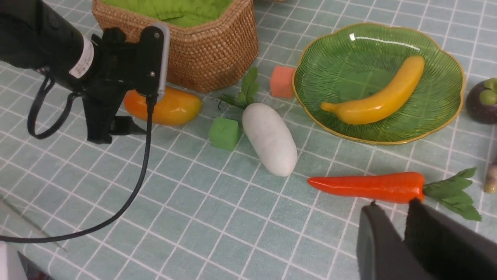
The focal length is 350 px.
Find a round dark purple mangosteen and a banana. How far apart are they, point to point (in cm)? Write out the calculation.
Round dark purple mangosteen: at (482, 95), depth ~ 48.8 cm
Banana: at (365, 111), depth ~ 49.8 cm
Offset across the image ~ 16.0 cm
Depth offset = 49.8 - 48.8 = 1.0 cm
Distance = sqrt(offset across the image**2 + depth offset**2) = sqrt(16.0**2 + 1.0**2) = 16.0 cm
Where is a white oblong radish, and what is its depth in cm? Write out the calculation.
Location: (268, 133)
Edges: (251, 104), (290, 173)
Apparent size = sqrt((290 - 251)**2 + (173 - 104)**2) = 79 px
True size ~ 11.8 cm
Depth = focal length * true size / apparent size = 350 * 11.8 / 79 = 52.3 cm
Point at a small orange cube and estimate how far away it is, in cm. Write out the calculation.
Location: (280, 83)
Edges: (281, 97), (282, 66)
Apparent size = sqrt((282 - 281)**2 + (97 - 66)**2) = 31 px
True size ~ 5.1 cm
Depth = focal length * true size / apparent size = 350 * 5.1 / 31 = 57.6 cm
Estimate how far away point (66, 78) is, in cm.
35.6
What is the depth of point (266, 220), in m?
0.471
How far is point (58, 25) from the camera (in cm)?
33.6
